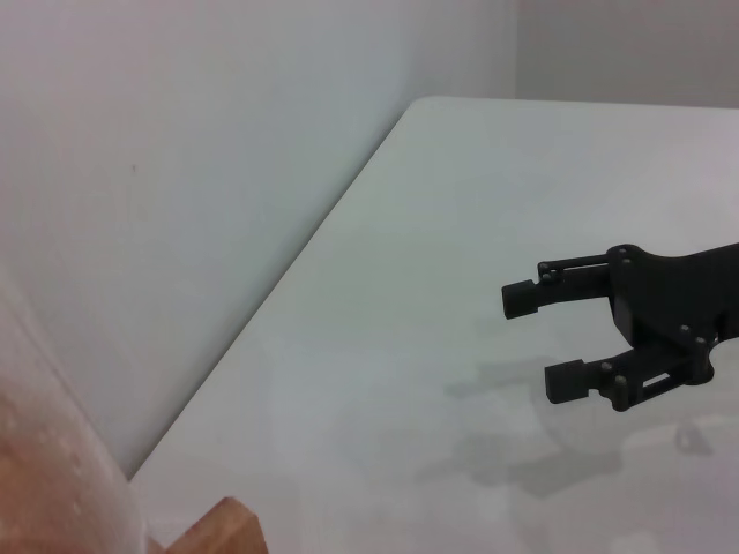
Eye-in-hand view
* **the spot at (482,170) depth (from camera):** 62.6 cm.
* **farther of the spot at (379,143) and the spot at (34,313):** The spot at (379,143).
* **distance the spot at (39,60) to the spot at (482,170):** 40.1 cm.
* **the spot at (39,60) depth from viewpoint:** 31.1 cm.
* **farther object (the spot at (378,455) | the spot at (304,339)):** The spot at (304,339).
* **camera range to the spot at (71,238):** 34.8 cm.
